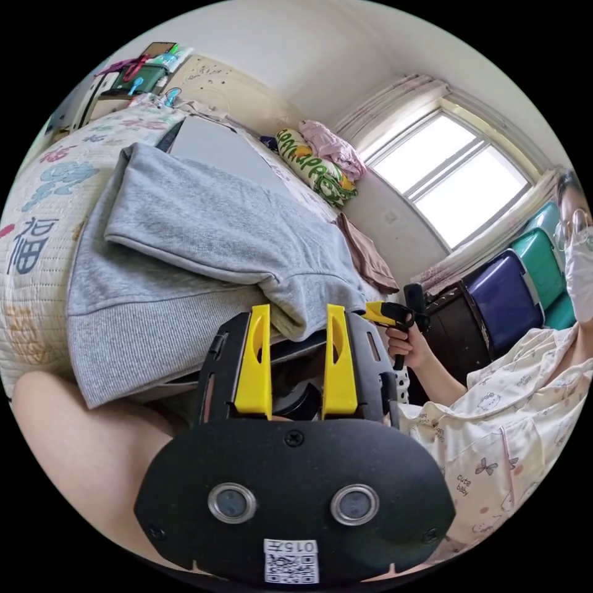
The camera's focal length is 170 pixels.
Which has the larger distance to the camera, point [288, 260] or point [254, 266]?
1. point [254, 266] 2. point [288, 260]
2.
Which lies at the greater depth: point [157, 246] or point [309, 192]?
1. point [157, 246] 2. point [309, 192]
2.
Compute the depth of point [306, 241] in camera coordinates.
1. 0.377m 2. 0.585m
1.
